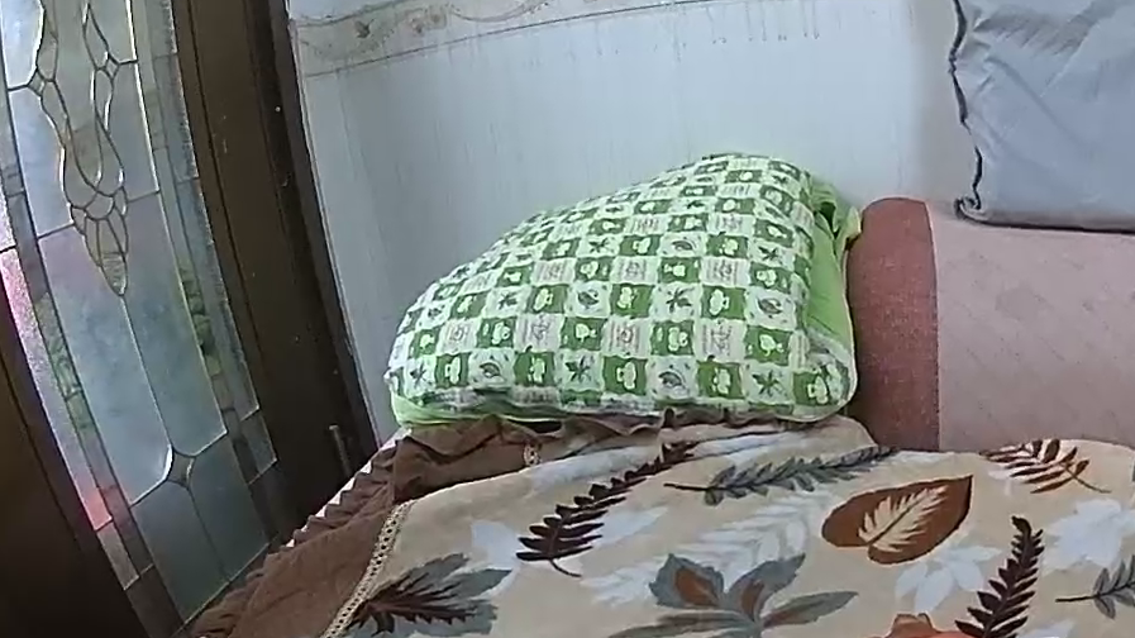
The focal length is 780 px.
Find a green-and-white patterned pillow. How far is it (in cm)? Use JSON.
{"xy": [692, 287], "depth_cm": 78.6}
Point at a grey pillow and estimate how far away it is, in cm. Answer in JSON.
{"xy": [1121, 93], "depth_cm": 75.7}
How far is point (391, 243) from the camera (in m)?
1.259
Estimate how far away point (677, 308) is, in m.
0.782
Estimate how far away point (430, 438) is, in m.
0.743
